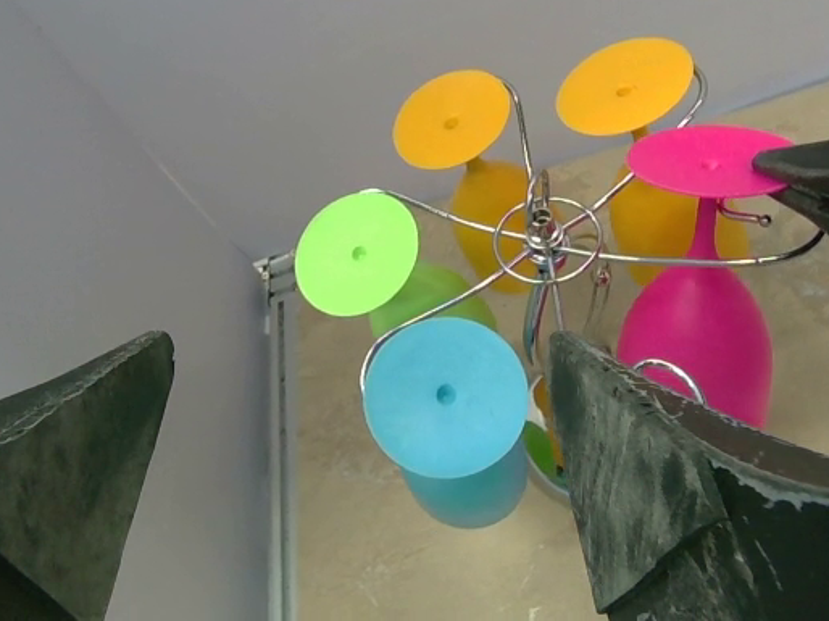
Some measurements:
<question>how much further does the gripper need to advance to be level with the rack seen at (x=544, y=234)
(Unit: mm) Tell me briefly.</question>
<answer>Roughly 136 millimetres ahead of the tips.</answer>
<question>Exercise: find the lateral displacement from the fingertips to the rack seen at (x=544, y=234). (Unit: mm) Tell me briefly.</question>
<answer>Approximately 86 millimetres right.</answer>
